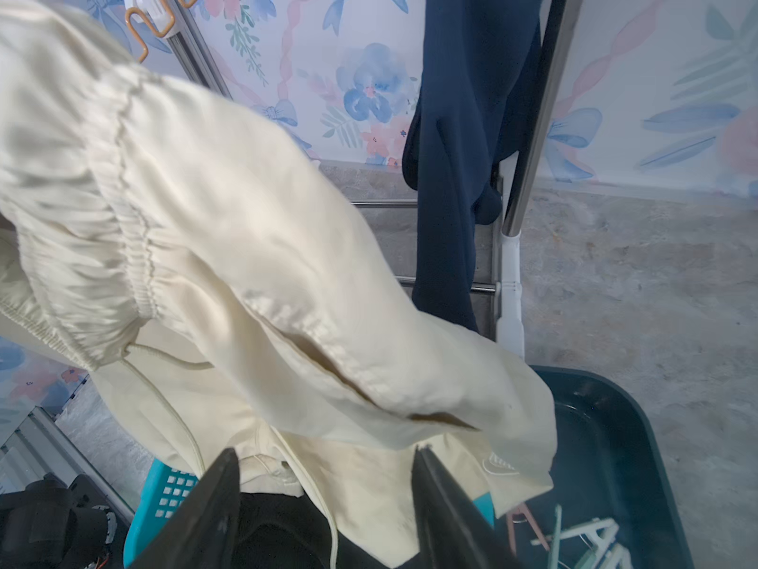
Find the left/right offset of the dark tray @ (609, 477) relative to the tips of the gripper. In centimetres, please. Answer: 29.0cm to the right, roughly.
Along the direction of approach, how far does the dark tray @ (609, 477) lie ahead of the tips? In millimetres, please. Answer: Roughly 155mm ahead of the tips.
